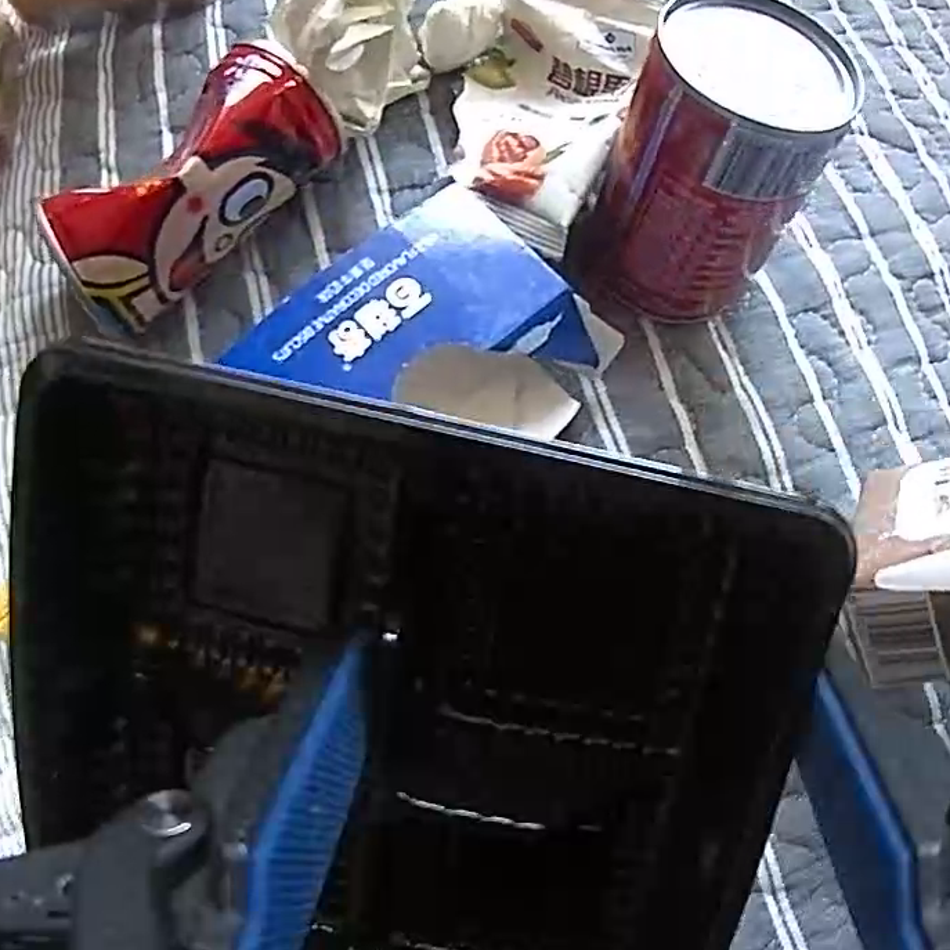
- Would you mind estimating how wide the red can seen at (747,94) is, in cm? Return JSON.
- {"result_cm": 4.7}
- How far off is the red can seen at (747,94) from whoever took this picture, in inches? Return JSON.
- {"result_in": 6.9}
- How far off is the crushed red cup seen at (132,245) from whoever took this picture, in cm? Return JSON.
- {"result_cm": 18.7}
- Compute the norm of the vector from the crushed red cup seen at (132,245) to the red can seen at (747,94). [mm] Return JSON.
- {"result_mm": 151}
